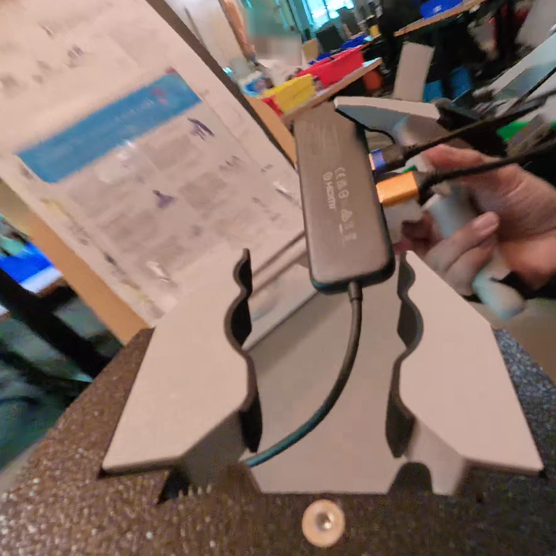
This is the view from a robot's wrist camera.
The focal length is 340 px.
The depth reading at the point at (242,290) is 10.9 cm.
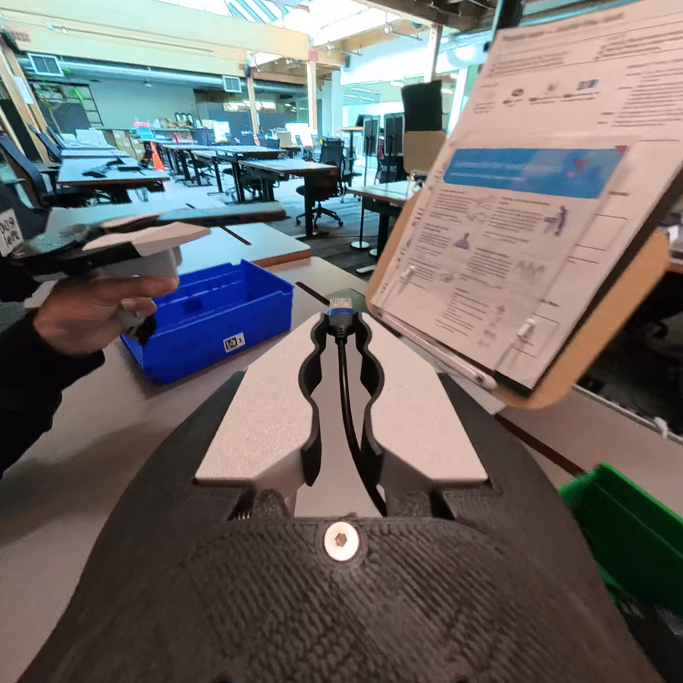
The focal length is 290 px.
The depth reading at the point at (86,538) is 30.5 cm.
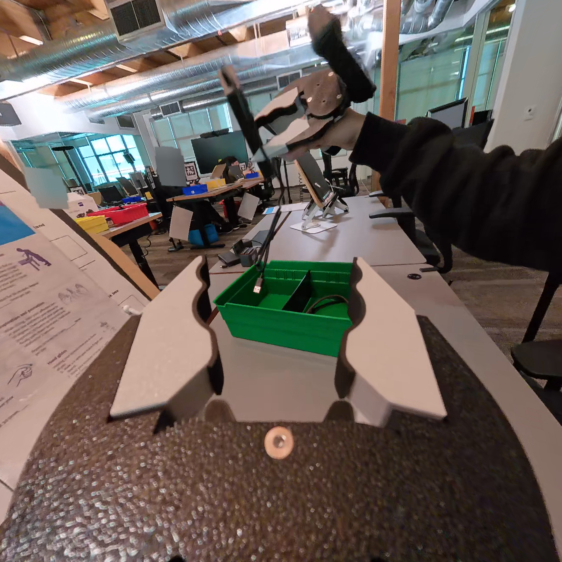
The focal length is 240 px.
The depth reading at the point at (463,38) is 442.8 cm.
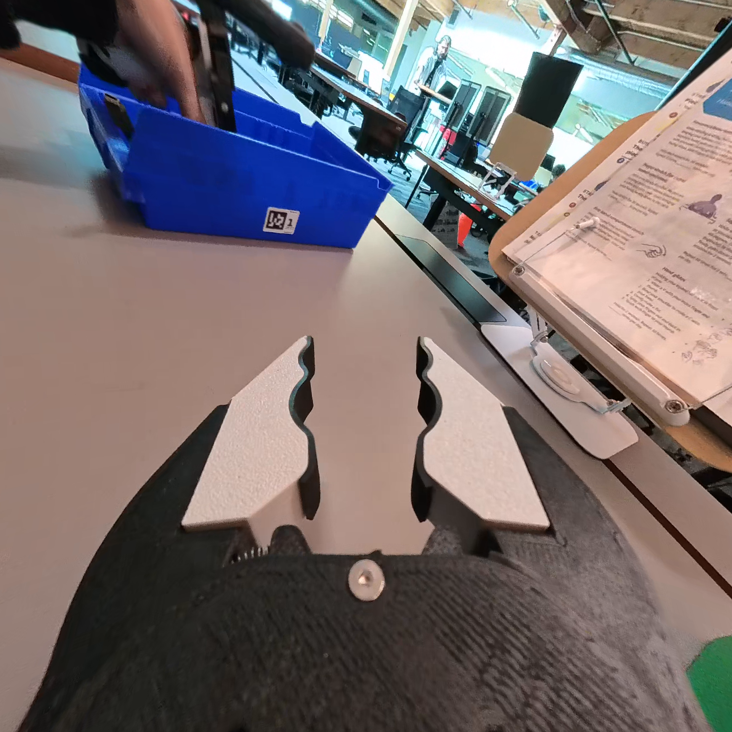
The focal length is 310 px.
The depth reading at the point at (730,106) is 30.1 cm.
